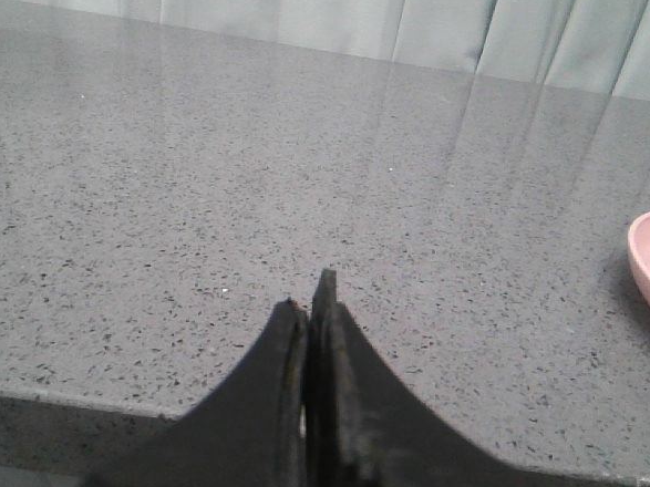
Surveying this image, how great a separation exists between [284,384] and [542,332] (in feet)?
0.644

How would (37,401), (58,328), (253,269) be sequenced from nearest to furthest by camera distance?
1. (37,401)
2. (58,328)
3. (253,269)

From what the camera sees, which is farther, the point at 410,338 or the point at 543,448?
the point at 410,338

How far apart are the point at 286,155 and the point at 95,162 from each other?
0.417 feet

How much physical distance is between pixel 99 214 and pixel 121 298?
0.073 metres

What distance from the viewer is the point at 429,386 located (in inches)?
8.32

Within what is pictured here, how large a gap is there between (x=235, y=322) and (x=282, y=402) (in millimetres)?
150

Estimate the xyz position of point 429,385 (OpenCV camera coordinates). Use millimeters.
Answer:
(40, 54, 211)

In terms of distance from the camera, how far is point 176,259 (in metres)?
0.257

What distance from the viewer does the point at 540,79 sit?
2.448 feet

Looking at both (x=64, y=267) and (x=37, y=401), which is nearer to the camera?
(x=37, y=401)

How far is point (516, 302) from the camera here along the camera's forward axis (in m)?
0.269

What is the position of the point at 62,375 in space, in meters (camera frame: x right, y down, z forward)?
(-0.090, 0.045, 0.189)

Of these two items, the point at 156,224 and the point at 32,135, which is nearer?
the point at 156,224

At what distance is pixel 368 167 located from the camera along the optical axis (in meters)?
0.393

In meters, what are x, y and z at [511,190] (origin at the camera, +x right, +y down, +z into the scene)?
(0.134, -0.038, 0.394)

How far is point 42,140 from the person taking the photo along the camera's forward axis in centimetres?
35.0

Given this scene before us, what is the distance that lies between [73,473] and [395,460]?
17.0 centimetres

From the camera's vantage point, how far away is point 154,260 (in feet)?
0.835

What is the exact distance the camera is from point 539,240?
330mm

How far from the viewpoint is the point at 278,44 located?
720 mm

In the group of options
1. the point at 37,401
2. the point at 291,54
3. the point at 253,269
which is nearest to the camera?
the point at 37,401

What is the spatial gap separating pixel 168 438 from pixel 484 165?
40.2 cm
